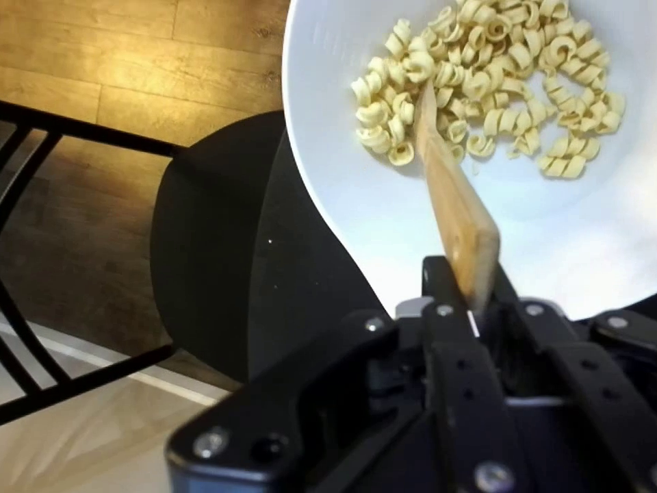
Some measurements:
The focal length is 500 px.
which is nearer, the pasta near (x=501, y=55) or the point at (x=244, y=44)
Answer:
pasta near (x=501, y=55)
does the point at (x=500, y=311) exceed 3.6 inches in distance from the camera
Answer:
yes
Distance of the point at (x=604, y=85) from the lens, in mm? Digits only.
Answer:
342
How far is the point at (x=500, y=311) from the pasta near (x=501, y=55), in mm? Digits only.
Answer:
291
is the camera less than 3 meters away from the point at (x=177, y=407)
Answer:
yes
